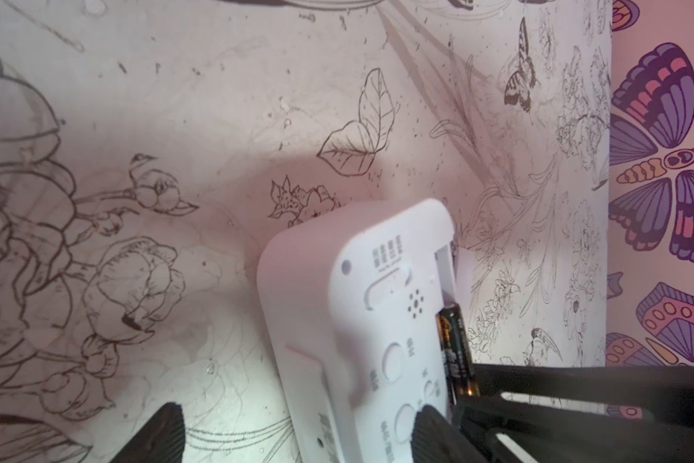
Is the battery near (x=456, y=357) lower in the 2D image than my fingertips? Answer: no
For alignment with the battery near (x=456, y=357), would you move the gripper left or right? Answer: right
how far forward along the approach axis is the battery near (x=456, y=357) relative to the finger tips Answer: roughly 37mm
